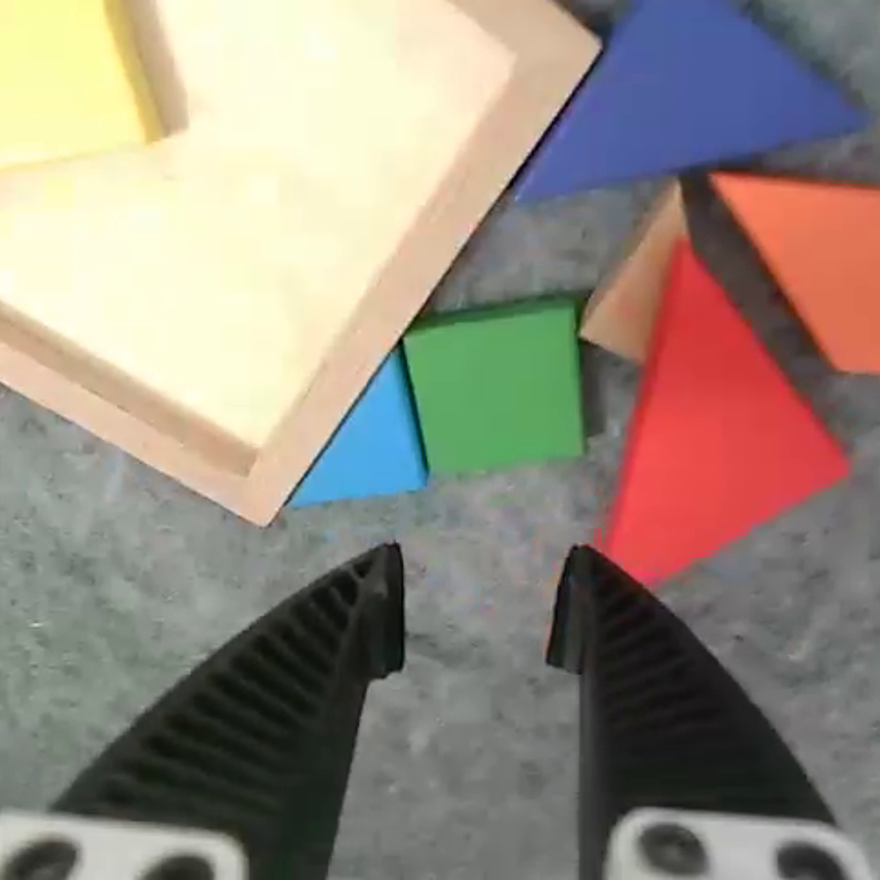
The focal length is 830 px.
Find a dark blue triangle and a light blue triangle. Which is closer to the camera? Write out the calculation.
Dark blue triangle: at (686, 92), depth ≈ 14.9 cm
Light blue triangle: at (363, 450), depth ≈ 18.7 cm
Depths: 14.9 < 18.7
Closer to the camera: dark blue triangle
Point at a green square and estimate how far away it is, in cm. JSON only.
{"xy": [501, 387], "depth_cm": 17.7}
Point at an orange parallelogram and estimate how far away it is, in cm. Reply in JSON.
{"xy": [851, 277], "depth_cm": 16.1}
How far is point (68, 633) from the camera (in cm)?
22.5
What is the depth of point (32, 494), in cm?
20.5
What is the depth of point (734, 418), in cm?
17.4
